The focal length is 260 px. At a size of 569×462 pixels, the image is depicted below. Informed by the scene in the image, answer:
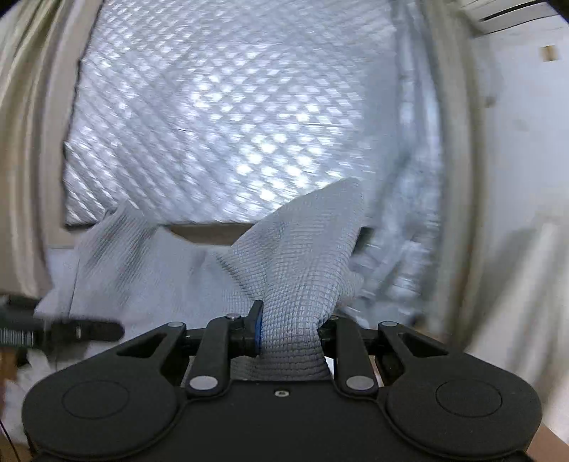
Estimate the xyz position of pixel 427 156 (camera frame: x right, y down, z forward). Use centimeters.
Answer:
(60.5, -38.8, 94.8)

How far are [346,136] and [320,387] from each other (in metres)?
0.94

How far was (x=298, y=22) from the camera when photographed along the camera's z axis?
2.574 feet

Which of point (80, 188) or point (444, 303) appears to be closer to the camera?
point (80, 188)

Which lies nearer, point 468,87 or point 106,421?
point 106,421

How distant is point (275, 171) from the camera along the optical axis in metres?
0.86

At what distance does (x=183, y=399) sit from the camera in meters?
0.05

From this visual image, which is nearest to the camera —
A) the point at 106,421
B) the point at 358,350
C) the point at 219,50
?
the point at 106,421

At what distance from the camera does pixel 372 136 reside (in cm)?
88.8

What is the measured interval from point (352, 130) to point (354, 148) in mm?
72

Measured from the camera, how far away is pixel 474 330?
0.99 meters

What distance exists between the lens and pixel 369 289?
40.89 inches

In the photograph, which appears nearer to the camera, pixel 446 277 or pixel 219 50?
pixel 219 50

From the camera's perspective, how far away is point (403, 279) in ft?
3.45

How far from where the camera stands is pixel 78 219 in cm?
82.5

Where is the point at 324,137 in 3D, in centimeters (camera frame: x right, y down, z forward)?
(14.1, -38.9, 86.0)

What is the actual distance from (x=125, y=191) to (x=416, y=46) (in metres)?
1.43

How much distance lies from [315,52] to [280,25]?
200 millimetres

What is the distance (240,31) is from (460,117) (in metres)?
1.01

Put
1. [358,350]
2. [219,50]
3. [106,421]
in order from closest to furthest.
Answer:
1. [106,421]
2. [358,350]
3. [219,50]

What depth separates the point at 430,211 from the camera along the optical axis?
0.98 metres

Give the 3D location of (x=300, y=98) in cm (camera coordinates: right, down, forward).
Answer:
(6.0, -54.1, 84.5)

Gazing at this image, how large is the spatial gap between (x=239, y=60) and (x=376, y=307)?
1139 millimetres
